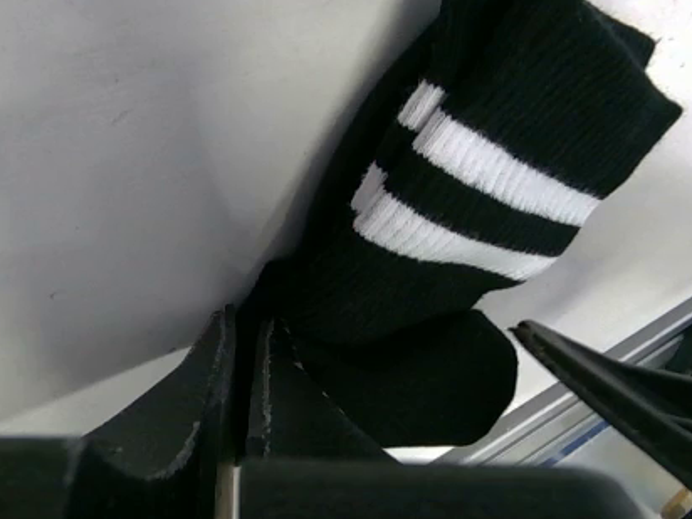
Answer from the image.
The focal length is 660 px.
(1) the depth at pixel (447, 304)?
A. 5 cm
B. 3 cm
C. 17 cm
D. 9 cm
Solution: C.
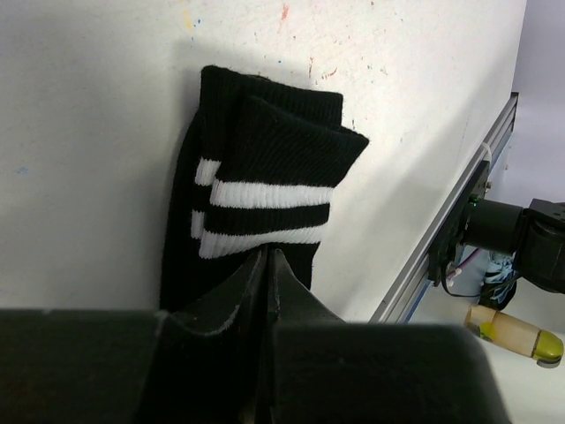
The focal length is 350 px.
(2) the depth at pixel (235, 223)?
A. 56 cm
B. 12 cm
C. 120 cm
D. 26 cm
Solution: B.
